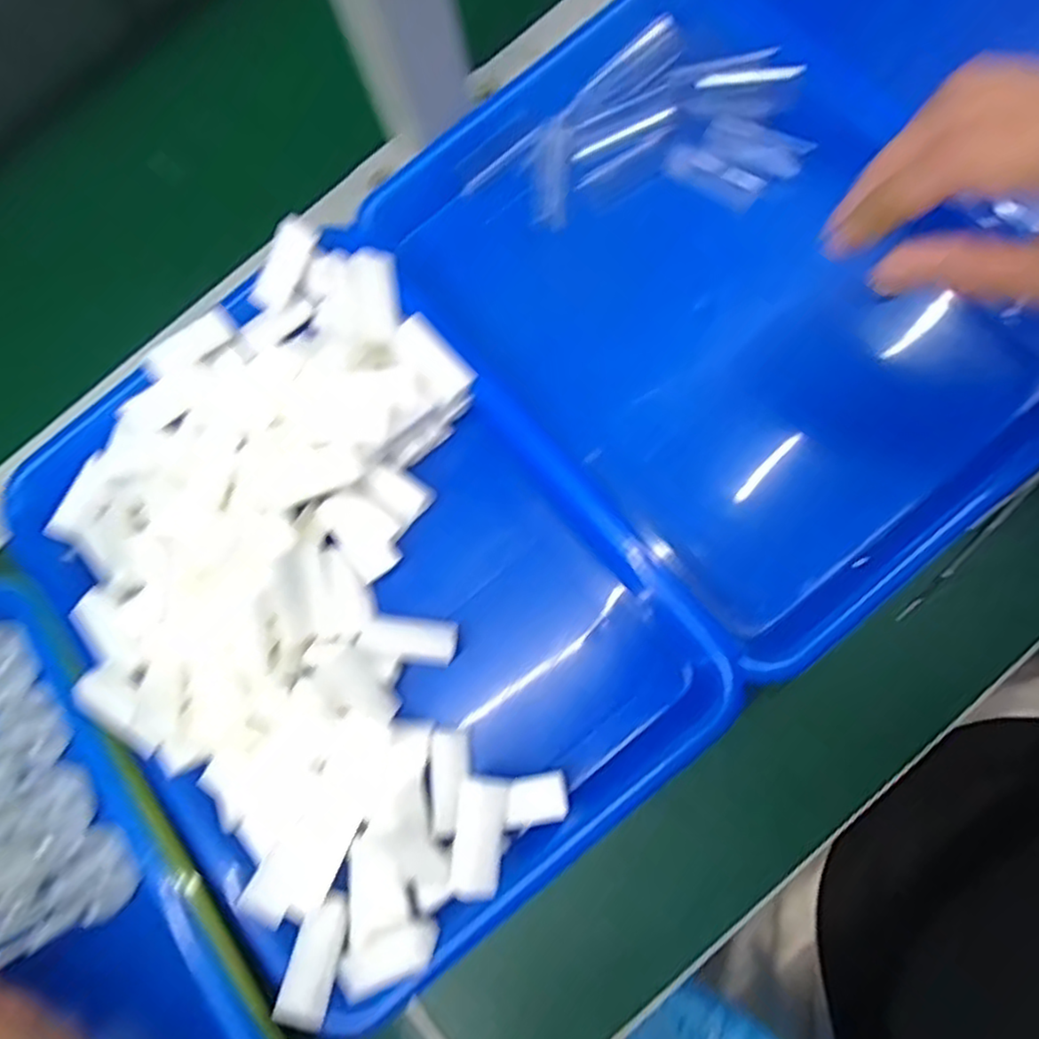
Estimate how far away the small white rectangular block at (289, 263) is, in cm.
36.1
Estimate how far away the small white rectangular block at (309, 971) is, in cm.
30.1
